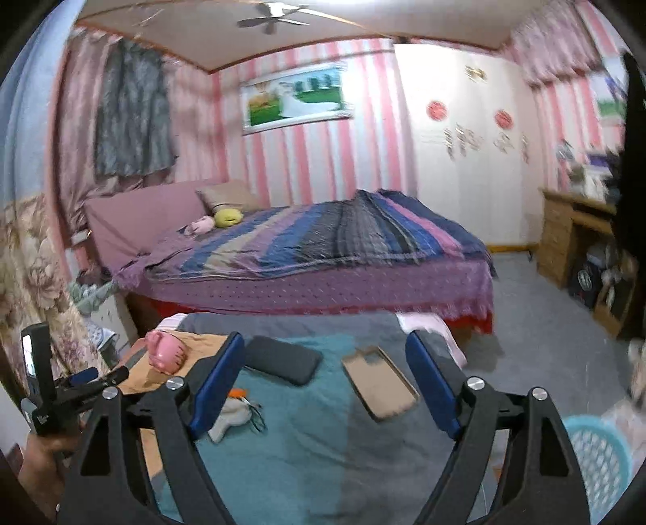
**Question:** whether point (x=319, y=237) is farther from the viewer than point (x=466, y=83)
**Answer:** no

**Question:** Which object, point (x=179, y=144) or point (x=486, y=131), has more distance to the camera?
**Answer:** point (x=179, y=144)

**Question:** What is the depth value of point (x=303, y=202)?
**Answer:** approximately 288 cm

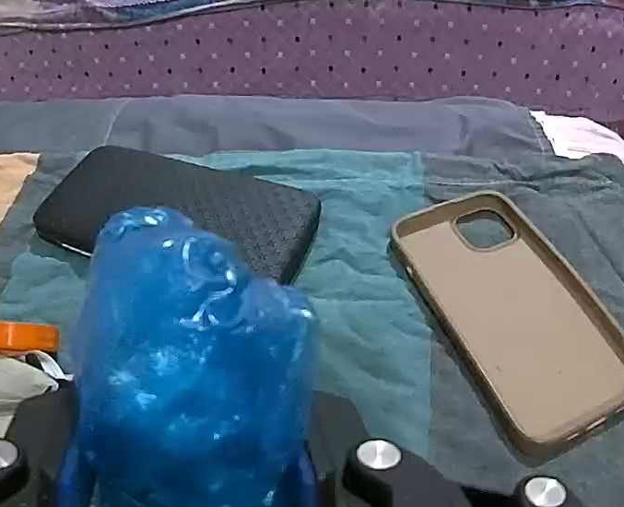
**Question:** whether point (x=333, y=261) is farther from the viewer than point (x=236, y=132)
**Answer:** no

**Question:** What is the depth value of point (x=147, y=1)?
**Answer:** approximately 77 cm

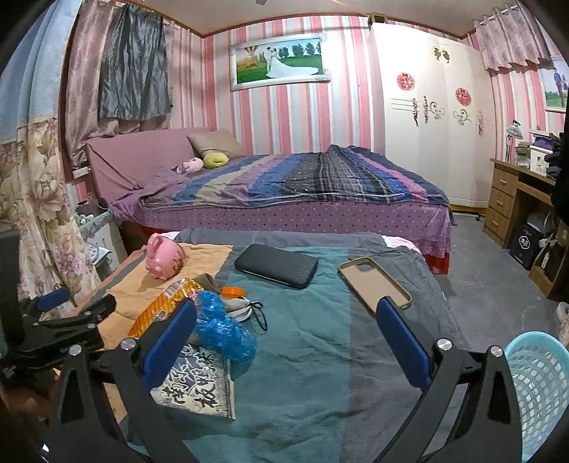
**Question:** whether point (x=449, y=252) is farther from the viewer than point (x=452, y=259)
**Answer:** no

**Question:** What is the depth value of point (x=466, y=199)?
**Answer:** approximately 189 cm

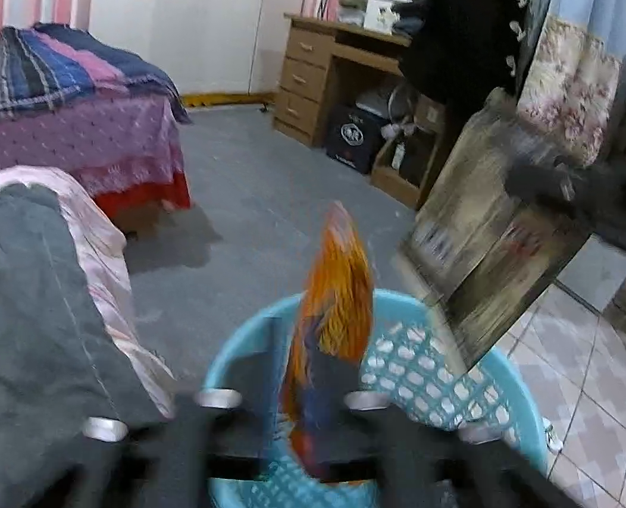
**Question:** whether point (x=248, y=43) is farther from the viewer than point (x=259, y=285)
**Answer:** yes

**Question:** What is the depth value of point (x=341, y=375)?
**Answer:** approximately 10 cm

